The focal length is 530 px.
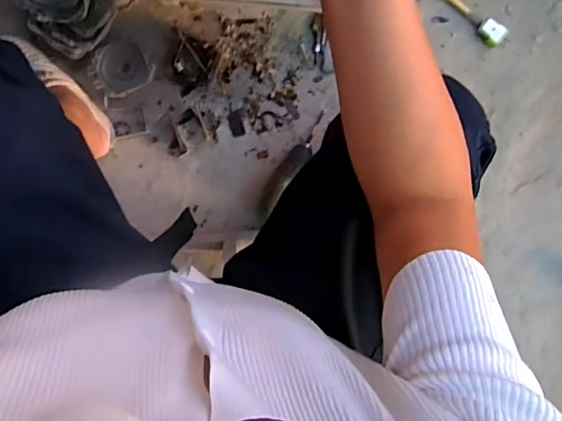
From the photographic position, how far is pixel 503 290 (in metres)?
1.003

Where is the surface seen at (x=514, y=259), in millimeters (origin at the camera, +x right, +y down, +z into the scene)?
(439, 91, 974)

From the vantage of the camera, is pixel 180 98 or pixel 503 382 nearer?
pixel 503 382

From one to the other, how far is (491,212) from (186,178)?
0.566 metres

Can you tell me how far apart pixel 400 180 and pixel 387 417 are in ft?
0.523

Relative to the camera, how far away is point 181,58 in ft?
2.889

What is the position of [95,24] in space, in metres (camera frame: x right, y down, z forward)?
(-0.274, -0.276, 0.775)

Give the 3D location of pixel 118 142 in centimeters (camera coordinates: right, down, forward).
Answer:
(-27.8, -11.9, 92.0)

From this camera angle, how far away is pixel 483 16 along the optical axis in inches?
35.15

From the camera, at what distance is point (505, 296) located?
1.010 metres

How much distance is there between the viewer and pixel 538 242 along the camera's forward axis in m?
0.964

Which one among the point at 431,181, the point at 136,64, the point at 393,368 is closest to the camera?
the point at 393,368

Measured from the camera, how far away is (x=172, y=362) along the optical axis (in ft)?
0.944

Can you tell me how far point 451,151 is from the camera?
37.4cm

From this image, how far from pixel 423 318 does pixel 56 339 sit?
201mm

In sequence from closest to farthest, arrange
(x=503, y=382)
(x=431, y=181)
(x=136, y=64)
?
(x=503, y=382)
(x=431, y=181)
(x=136, y=64)

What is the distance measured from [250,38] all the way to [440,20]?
1.109 feet

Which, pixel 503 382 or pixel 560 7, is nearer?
pixel 503 382

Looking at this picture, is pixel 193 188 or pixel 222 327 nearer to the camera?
pixel 222 327

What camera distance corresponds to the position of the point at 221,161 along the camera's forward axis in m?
0.927

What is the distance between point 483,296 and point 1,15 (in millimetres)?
942

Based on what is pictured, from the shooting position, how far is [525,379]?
0.305 m

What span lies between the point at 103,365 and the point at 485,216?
85.6cm
